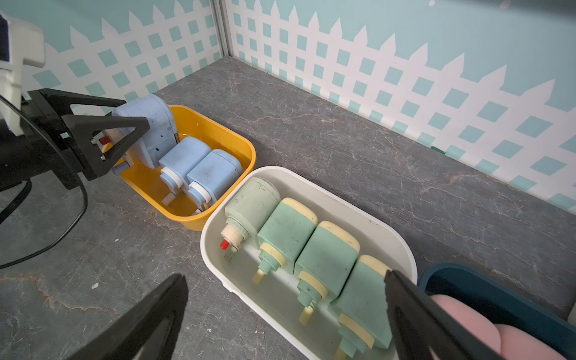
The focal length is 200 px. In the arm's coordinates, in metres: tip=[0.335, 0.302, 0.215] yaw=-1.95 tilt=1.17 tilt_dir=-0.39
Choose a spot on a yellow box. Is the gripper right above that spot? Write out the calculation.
Yellow box: at (195, 125)
Where the gripper would land: (282, 325)
Gap right in the image: about -0.180 m
Gap up in the image: about 0.311 m
Image right, in the arm's axes = (cos(yaw), sin(yaw)) = (cos(-1.95), sin(-1.95)) = (-0.370, -0.929)
Image up, in the arm's axes = (-sin(yaw), cos(yaw)) = (0.929, -0.370)
Move = gap right * image right + gap up * image up = -0.180 * (-0.370, -0.929) + 0.311 * (0.929, -0.370) = (0.356, 0.052) m
Goal = tip + move = (0.335, 0.302) + (0.356, 0.052) = (0.691, 0.354) m
Length of the move = sqrt(0.356^2 + 0.052^2) = 0.360 m
Lined up (within 0.02 m)? 0.360 >= 0.02, so no
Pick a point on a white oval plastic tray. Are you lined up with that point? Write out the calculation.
White oval plastic tray: at (271, 298)
Where the gripper would land: (282, 325)
Gap right in the image: about -0.014 m
Gap up in the image: about 0.033 m
Image right, in the arm's axes = (cos(yaw), sin(yaw)) = (cos(-1.95), sin(-1.95)) = (-0.370, -0.929)
Image up, in the arm's axes = (-sin(yaw), cos(yaw)) = (0.929, -0.370)
Move = gap right * image right + gap up * image up = -0.014 * (-0.370, -0.929) + 0.033 * (0.929, -0.370) = (0.036, 0.001) m
Goal = tip + move = (0.335, 0.302) + (0.036, 0.001) = (0.371, 0.303) m
Length of the move = sqrt(0.036^2 + 0.001^2) = 0.036 m
Lined up (within 0.02 m)? 0.036 >= 0.02, so no
